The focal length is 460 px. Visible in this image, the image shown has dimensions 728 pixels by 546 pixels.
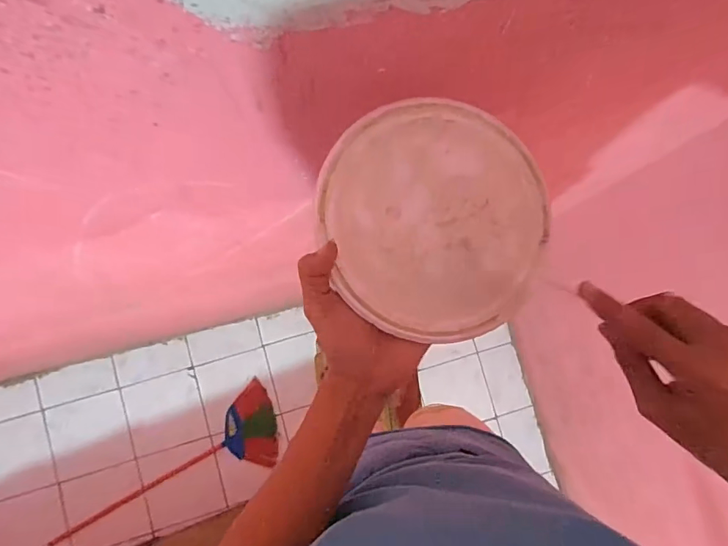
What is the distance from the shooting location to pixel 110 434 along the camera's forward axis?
2.126 m

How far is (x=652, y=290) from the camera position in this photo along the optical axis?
0.952 metres

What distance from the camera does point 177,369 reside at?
215.8 centimetres

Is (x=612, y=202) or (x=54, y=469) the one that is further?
(x=54, y=469)

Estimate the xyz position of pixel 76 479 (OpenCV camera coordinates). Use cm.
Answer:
(-122.2, 89.0, 210.4)

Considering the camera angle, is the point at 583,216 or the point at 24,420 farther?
the point at 24,420

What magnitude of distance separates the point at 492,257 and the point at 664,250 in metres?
0.785

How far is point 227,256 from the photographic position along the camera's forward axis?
0.834 meters

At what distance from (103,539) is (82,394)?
2.106 feet

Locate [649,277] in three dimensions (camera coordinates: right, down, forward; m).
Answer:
(0.648, 0.009, 0.971)

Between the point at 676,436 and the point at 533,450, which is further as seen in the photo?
the point at 533,450

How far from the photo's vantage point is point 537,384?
6.712ft

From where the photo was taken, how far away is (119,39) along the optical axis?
0.886 feet

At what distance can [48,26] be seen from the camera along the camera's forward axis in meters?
0.253

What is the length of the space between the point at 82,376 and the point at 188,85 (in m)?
2.291

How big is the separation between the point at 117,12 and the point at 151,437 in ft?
7.315

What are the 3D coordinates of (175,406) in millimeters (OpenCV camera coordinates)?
(-839, 605, 2162)

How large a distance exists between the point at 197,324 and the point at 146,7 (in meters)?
2.123

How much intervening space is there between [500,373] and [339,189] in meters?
1.978

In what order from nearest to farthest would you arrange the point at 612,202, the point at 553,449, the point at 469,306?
the point at 469,306 → the point at 612,202 → the point at 553,449

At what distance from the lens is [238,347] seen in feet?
7.091

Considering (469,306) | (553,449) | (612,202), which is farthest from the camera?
(553,449)

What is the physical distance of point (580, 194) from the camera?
107.2 cm
